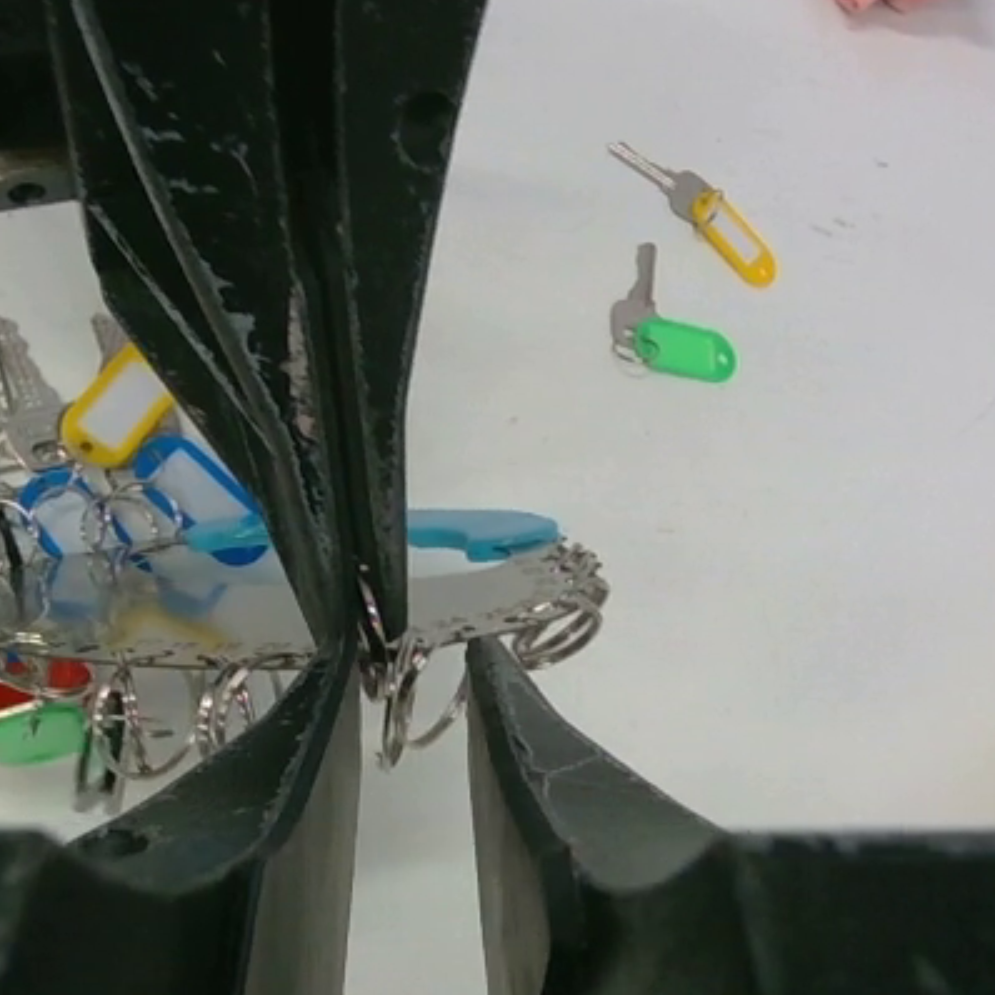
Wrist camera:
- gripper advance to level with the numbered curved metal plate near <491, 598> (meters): 0.023
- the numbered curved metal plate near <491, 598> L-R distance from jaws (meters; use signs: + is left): -0.013
